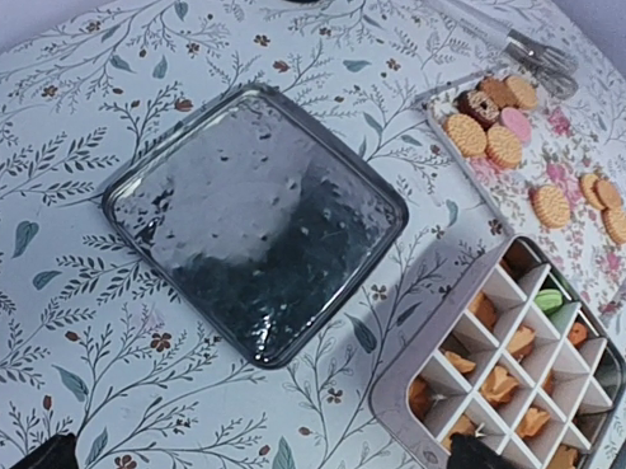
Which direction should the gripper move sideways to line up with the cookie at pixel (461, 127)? right
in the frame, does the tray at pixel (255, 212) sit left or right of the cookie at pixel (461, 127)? left
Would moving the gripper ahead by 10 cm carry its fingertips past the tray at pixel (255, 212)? no
